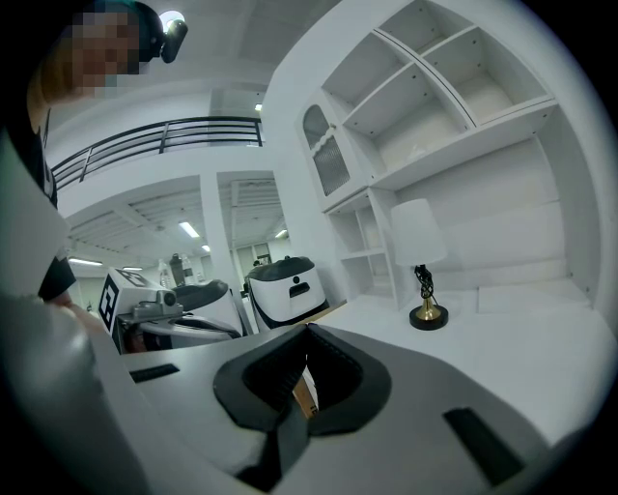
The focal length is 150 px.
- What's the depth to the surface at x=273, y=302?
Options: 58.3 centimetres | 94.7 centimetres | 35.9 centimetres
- 94.7 centimetres
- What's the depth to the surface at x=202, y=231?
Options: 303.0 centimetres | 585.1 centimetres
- 303.0 centimetres
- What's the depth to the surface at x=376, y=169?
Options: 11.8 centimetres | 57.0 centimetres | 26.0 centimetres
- 57.0 centimetres
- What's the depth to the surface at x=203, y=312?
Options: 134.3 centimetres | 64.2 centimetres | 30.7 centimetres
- 64.2 centimetres
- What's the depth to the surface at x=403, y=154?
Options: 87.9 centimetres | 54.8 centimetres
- 54.8 centimetres
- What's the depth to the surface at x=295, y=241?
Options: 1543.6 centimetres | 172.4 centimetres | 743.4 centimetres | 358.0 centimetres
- 172.4 centimetres
